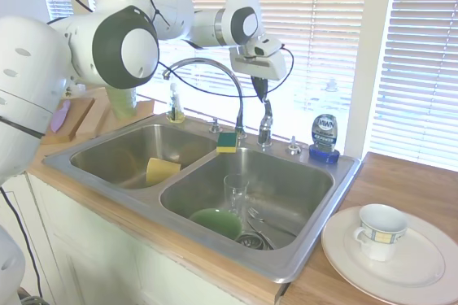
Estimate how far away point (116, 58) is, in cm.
42.3
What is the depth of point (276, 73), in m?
0.861
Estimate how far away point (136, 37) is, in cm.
43.5
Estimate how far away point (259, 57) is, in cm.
86.6
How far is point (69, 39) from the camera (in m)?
0.447
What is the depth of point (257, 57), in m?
0.870
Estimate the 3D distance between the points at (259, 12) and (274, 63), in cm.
13.4
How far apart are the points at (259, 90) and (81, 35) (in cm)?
61.6
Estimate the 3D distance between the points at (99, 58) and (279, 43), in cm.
54.7
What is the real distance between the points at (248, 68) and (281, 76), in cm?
11.9
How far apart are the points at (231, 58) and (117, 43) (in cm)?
59.6
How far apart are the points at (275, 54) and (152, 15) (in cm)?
41.6
